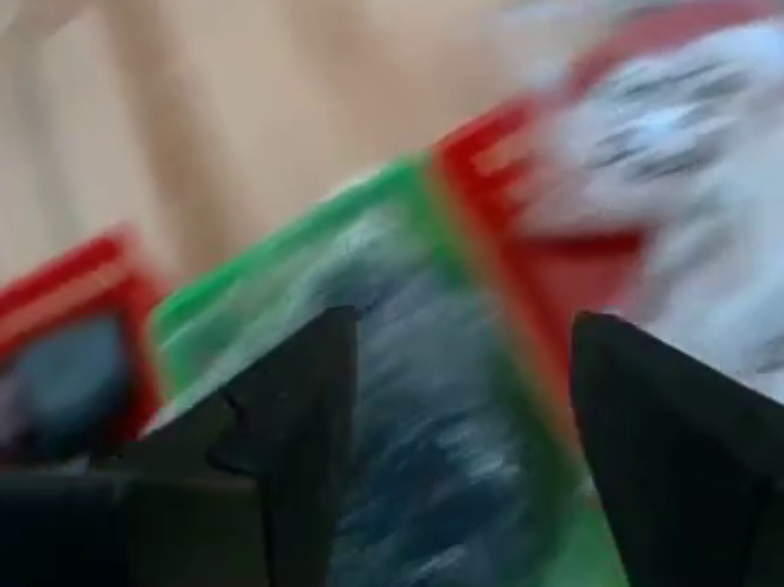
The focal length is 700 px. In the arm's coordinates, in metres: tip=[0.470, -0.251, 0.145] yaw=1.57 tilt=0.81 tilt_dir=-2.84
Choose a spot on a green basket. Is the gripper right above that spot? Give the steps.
Green basket: pixel (229, 316)
Going straight down, the gripper lands at: (542, 410)
Offset right in the image ≈ -0.105 m
Offset up in the image ≈ 0.036 m
Image right, in the arm's axes = (cos(yaw), sin(yaw)) = (cos(1.57), sin(1.57)) = (0.001, 1.000)
Image up, in the arm's axes = (-sin(yaw), cos(yaw)) = (-1.000, 0.001)
Move = offset right × image right + offset up × image up = -0.105 × (0.001, 1.000) + 0.036 × (-1.000, 0.001) = (-0.036, -0.105) m
Target = tip + move = (0.470, -0.251) + (-0.036, -0.105) = (0.434, -0.356) m
Length of the move = √((-0.036)² + (-0.105)²) = 0.111 m
Lined up (within 0.02 m)? 0.111 ≥ 0.02, so no
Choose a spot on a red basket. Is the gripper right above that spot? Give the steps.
Red basket: pixel (556, 276)
Going straight down, the gripper lands at: (542, 410)
Offset right in the image ≈ 0.007 m
Offset up in the image ≈ 0.041 m
Image right, in the arm's axes = (cos(yaw), sin(yaw)) = (cos(1.57), sin(1.57)) = (0.001, 1.000)
Image up, in the arm's axes = (-sin(yaw), cos(yaw)) = (-1.000, 0.001)
Move = offset right × image right + offset up × image up = 0.007 × (0.001, 1.000) + 0.041 × (-1.000, 0.001) = (-0.041, 0.007) m
Target = tip + move = (0.470, -0.251) + (-0.041, 0.007) = (0.429, -0.244) m
Length of the move = √((-0.041)² + 0.007²) = 0.042 m
Lined up (within 0.02 m)? 0.042 ≥ 0.02, so no
